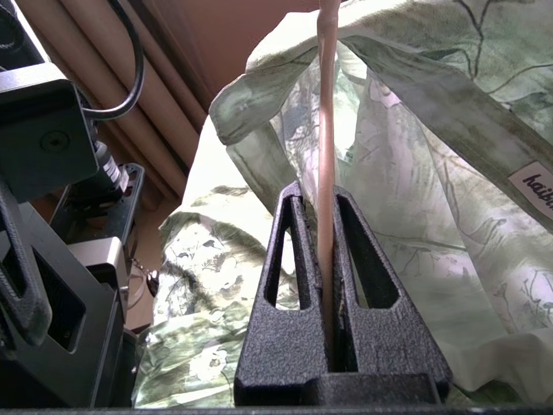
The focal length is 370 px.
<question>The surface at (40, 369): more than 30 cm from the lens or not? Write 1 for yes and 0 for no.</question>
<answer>1</answer>
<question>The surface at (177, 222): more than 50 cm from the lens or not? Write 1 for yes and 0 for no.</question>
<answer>1</answer>
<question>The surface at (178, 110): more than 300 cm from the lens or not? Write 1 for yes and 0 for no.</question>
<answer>0</answer>
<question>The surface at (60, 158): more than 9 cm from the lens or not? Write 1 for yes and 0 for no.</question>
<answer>1</answer>
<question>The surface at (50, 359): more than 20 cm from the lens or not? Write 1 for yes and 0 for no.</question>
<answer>1</answer>
